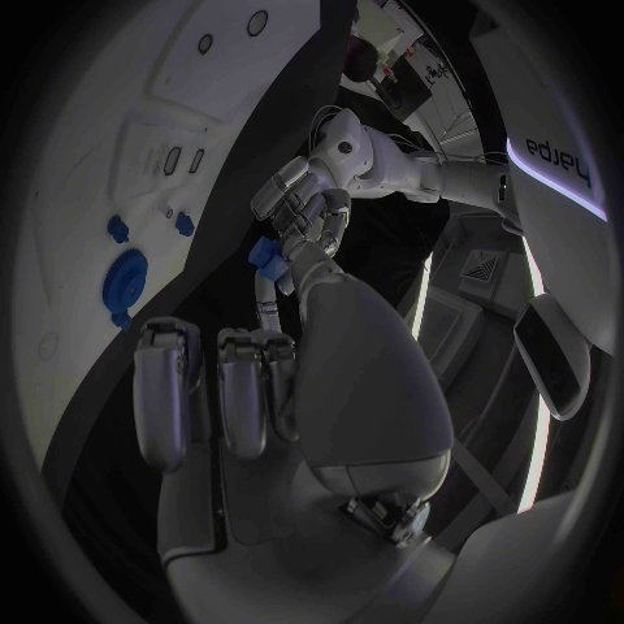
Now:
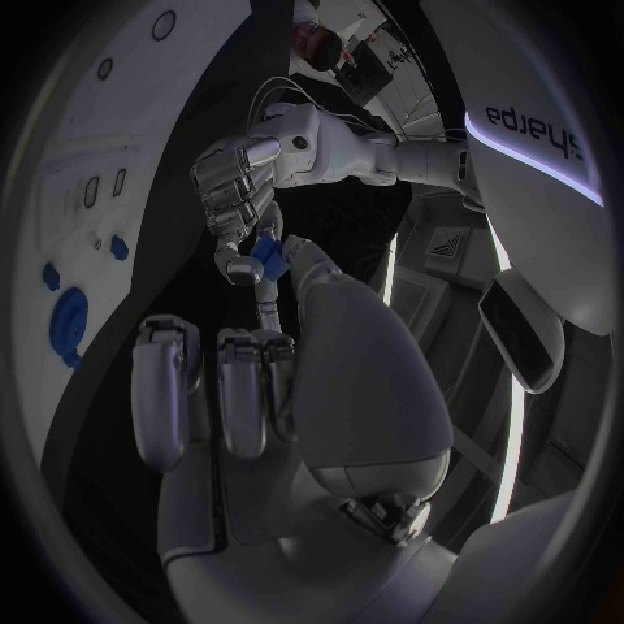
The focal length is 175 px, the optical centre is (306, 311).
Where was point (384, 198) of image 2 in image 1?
[422, 214]
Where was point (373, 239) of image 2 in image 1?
[409, 255]
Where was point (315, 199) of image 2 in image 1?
[355, 210]
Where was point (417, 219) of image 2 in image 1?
[453, 239]
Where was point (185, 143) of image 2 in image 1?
[249, 142]
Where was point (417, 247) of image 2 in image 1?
[452, 268]
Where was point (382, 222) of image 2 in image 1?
[419, 239]
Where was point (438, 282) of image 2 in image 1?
[471, 306]
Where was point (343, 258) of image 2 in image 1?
[379, 271]
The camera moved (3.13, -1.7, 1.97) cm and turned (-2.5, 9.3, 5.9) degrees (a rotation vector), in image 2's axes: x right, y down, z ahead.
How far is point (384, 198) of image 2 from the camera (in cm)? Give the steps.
Same point in image 1: (422, 214)
Lens distortion: too large to triangulate
Estimated depth ≈ 120.9 cm
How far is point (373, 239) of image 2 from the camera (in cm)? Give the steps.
Same point in image 1: (409, 255)
Lens distortion: too large to triangulate
Estimated depth ≈ 127.2 cm
